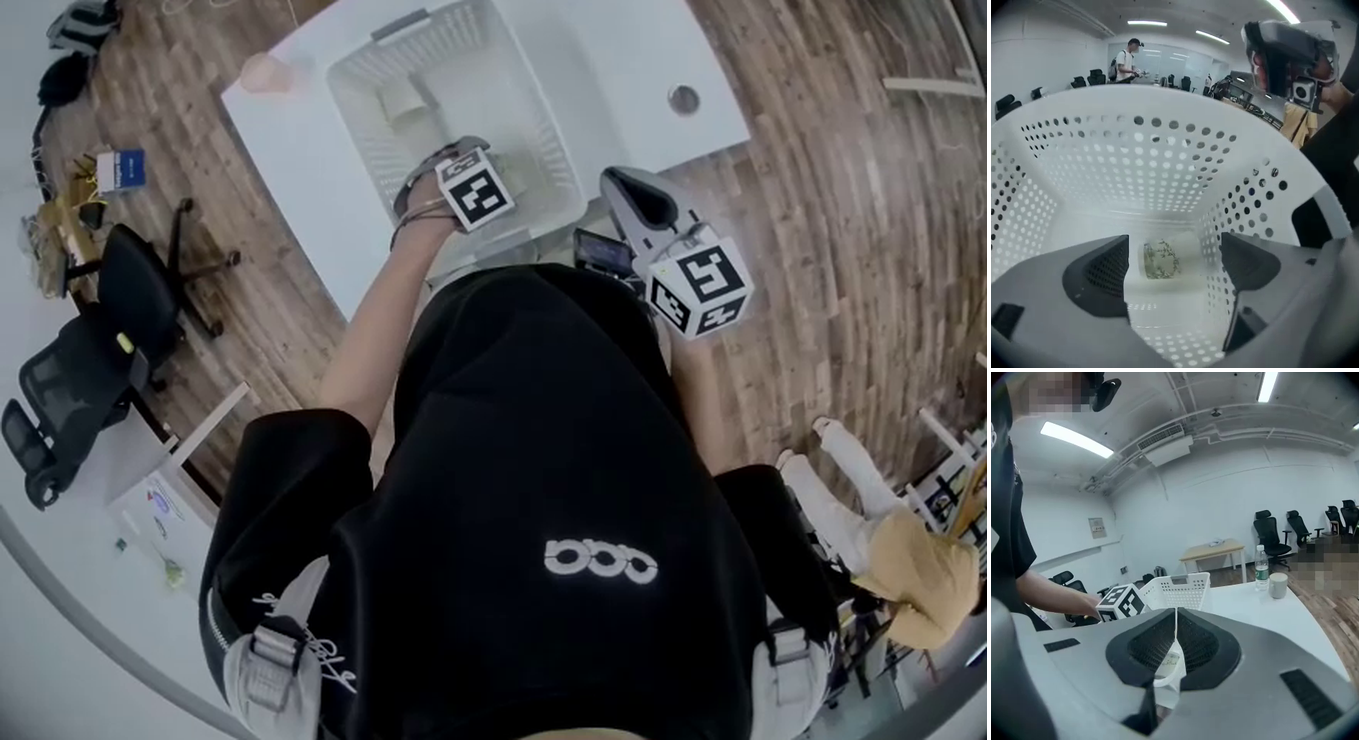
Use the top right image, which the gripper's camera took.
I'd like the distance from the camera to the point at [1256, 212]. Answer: 22.6 centimeters
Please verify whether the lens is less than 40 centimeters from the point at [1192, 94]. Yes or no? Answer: yes
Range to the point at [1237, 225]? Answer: 28.3 centimeters
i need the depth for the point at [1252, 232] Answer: 23.2 centimeters
